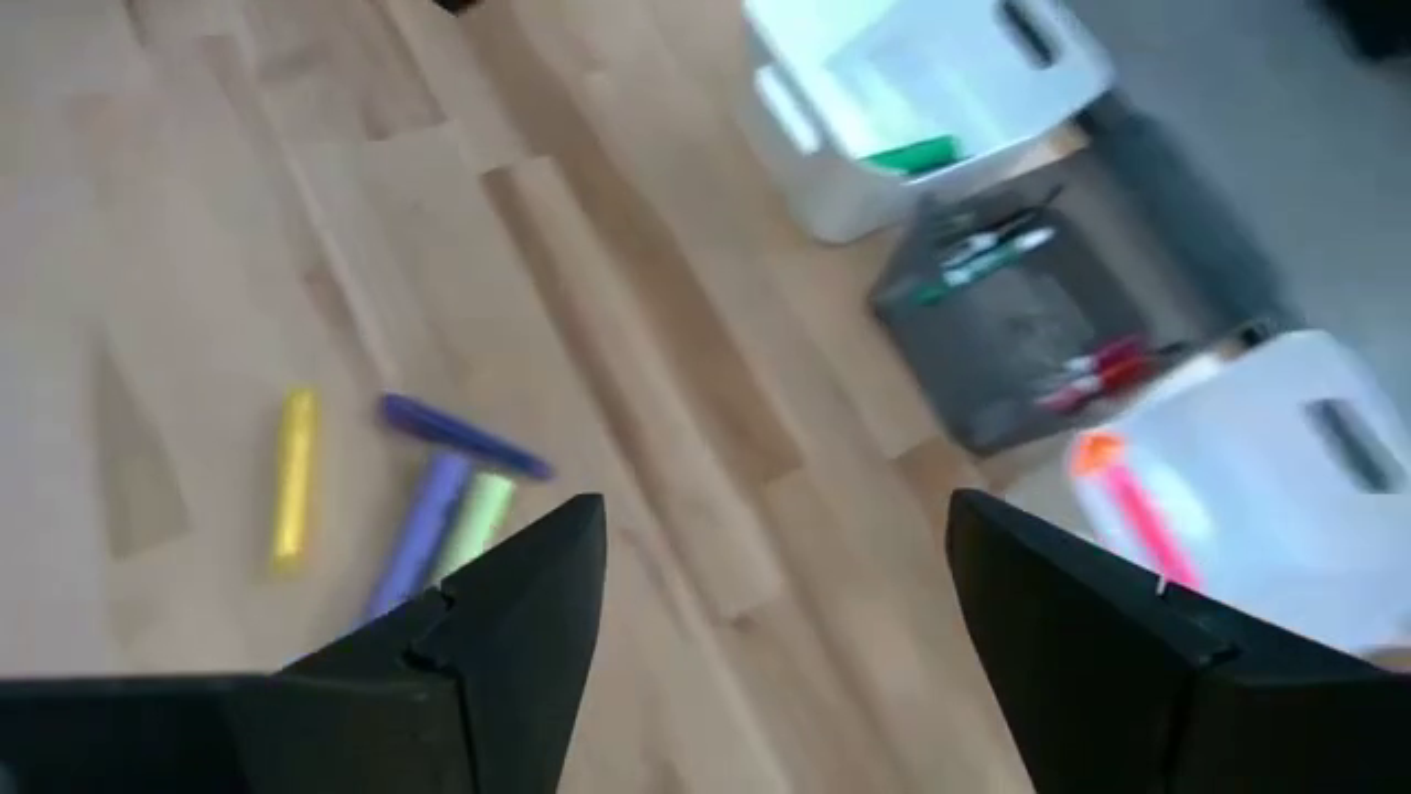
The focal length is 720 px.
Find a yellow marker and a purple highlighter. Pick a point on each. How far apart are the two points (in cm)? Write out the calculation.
Yellow marker: at (300, 404), depth ≈ 33.1 cm
Purple highlighter: at (448, 470), depth ≈ 33.0 cm
Offset in the image plane ≈ 7.6 cm
Depth offset = 33.1 − 33.0 = 0.1 cm
Total distance = √(offset in the image plane² + depth offset²) = √(7.6² + 0.1²) = 7.6 cm
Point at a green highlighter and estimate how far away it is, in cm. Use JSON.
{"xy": [488, 499], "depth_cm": 32.8}
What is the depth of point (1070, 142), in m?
0.490
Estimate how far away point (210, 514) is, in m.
0.314
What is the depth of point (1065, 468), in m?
0.327
